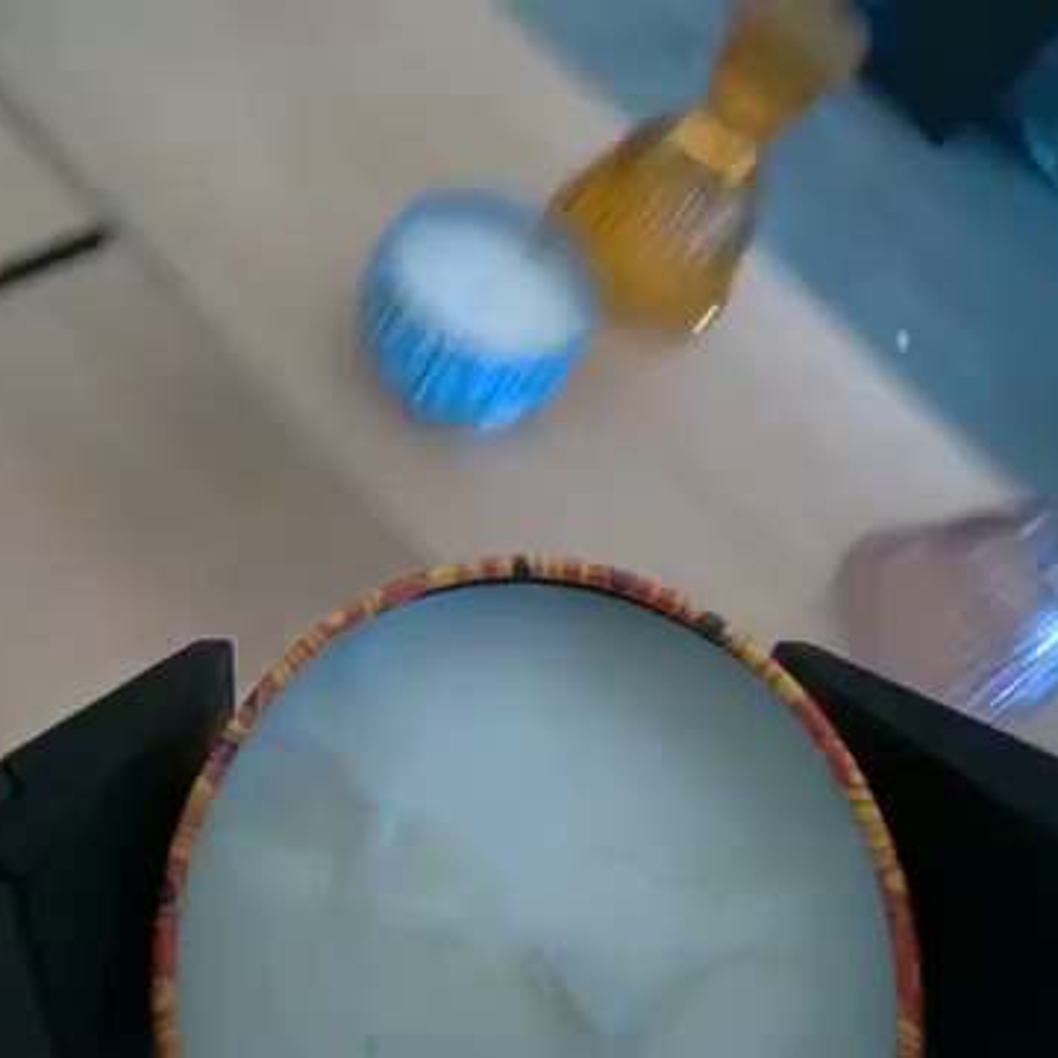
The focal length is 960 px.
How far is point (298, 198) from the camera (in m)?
0.291
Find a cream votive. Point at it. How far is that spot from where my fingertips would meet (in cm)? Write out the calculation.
Where the fingertips would meet: at (516, 690), depth ≈ 10.9 cm
Cream votive: at (521, 792), depth ≈ 7.9 cm
Ahead = object depth − fingertip depth = 7.9 − 10.9 = -3.0 cm
Right of the fingertips ≈ -0.2 cm
Down from the fingertips ≈ 0.3 cm
Distance = √(ahead² + right² + down²) = √((-3.0)² + (-0.2)² + 0.3²) = 3.0 cm
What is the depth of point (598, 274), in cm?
30.9
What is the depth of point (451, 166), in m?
0.323
